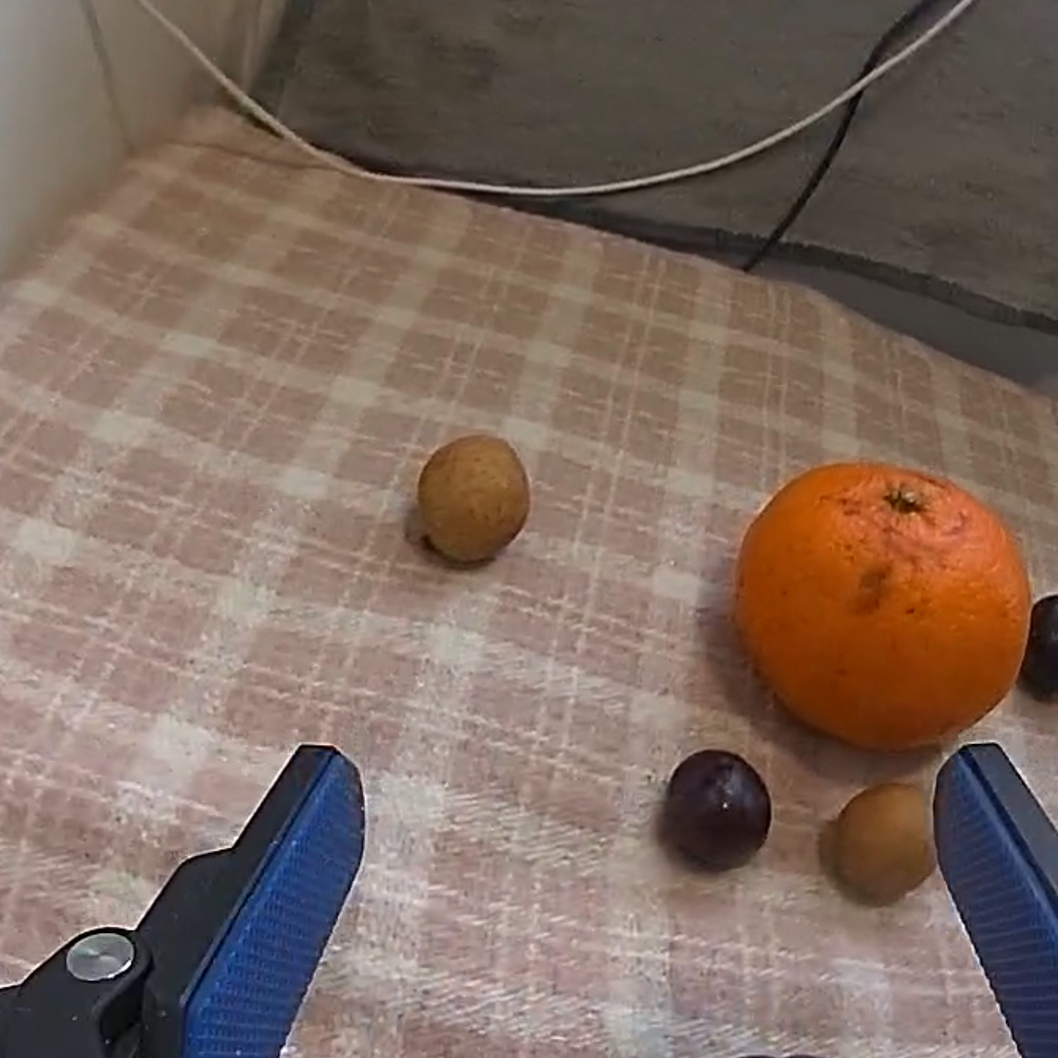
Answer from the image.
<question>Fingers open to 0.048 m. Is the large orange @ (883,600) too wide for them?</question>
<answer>yep</answer>
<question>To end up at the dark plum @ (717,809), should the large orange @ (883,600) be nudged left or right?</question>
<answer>left</answer>
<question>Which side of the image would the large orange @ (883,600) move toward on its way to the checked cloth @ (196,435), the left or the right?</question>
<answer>left</answer>
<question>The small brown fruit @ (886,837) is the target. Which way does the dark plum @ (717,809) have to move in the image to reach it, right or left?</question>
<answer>right</answer>
